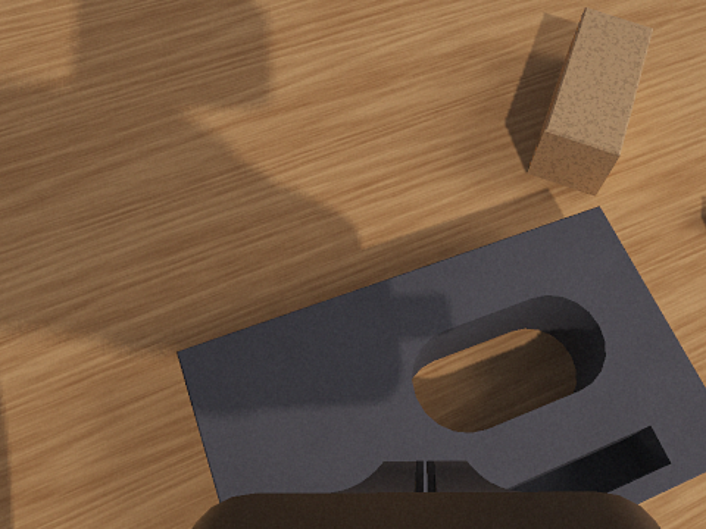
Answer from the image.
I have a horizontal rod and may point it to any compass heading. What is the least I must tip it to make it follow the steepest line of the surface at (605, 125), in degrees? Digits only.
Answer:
0
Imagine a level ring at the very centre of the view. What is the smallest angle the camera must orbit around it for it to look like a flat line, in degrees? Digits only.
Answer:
65
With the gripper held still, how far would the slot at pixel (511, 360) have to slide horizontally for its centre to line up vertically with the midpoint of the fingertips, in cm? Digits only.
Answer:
5.1
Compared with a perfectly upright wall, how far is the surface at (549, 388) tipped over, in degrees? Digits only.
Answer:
90
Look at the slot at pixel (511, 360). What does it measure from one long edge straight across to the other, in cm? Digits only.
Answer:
3.2
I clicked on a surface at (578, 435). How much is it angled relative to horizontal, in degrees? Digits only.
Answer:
0
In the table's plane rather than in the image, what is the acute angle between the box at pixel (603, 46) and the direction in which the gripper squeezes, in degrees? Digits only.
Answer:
71
